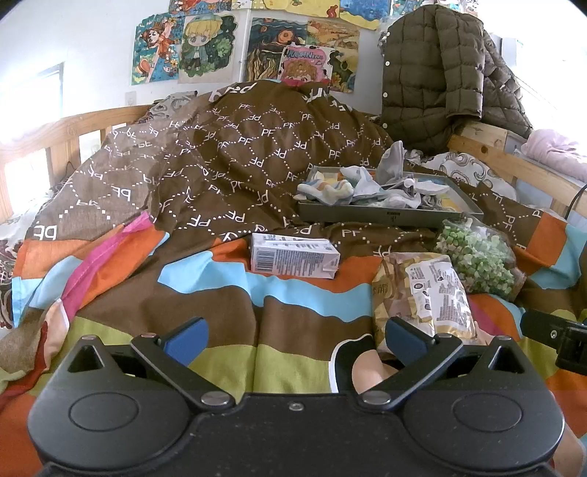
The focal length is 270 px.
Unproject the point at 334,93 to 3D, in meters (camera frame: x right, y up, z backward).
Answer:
(0.179, 0.764, -1.140)

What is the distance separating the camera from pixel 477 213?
0.45 meters

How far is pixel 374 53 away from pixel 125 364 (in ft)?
4.83

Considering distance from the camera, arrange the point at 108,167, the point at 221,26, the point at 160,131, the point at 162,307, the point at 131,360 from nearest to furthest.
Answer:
the point at 131,360
the point at 162,307
the point at 108,167
the point at 160,131
the point at 221,26

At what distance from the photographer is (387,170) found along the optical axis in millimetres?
498

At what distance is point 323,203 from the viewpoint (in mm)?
464

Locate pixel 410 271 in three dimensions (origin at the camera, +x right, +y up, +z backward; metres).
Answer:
(0.136, -0.022, -0.309)

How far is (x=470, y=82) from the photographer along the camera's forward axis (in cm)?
60.4

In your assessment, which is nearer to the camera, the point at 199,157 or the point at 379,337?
the point at 379,337

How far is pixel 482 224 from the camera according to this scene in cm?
37.6

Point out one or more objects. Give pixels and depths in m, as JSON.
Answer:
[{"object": "brown patterned blanket", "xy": [239, 147], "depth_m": 0.624}, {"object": "bread bag", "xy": [429, 294], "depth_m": 0.240}, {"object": "small milk carton", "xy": [294, 257], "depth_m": 0.344}, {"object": "gray tray", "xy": [385, 215], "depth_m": 0.456}, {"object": "striped quilt", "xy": [228, 305], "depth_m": 0.233}, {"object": "dark puffer jacket", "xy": [440, 77], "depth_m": 0.732}]

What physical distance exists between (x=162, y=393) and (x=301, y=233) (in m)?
0.36

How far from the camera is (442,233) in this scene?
38.2 centimetres

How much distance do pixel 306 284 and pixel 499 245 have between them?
0.32 m

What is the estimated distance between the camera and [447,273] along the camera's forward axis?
0.889ft

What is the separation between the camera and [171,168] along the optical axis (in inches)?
17.63

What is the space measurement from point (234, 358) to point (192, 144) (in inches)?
23.57

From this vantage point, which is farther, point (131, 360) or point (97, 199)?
point (97, 199)
